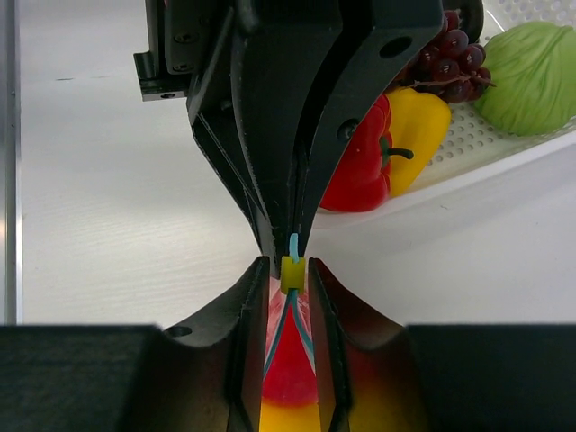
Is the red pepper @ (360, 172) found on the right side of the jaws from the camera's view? Yes.
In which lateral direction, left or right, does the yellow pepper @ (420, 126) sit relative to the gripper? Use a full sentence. The yellow pepper @ (420, 126) lies to the gripper's right.
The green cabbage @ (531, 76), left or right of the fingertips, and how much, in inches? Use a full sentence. Laterally, the green cabbage @ (531, 76) lies away from the gripper tips by 7.8 inches right.
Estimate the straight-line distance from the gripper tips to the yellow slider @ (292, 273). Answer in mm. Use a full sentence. The yellow slider @ (292, 273) is located 11 millimetres from the end effector's fingertips.
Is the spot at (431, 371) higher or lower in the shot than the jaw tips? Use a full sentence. The spot at (431, 371) is lower in the shot.
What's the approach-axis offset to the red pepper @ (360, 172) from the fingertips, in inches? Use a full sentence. Projected onto the approach axis, the distance from the fingertips to the red pepper @ (360, 172) comes to 3.0 inches.
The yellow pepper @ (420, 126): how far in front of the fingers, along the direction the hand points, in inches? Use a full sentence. Projected onto the approach axis, the distance from the fingertips to the yellow pepper @ (420, 126) comes to 6.0 inches.
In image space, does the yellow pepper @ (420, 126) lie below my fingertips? No.
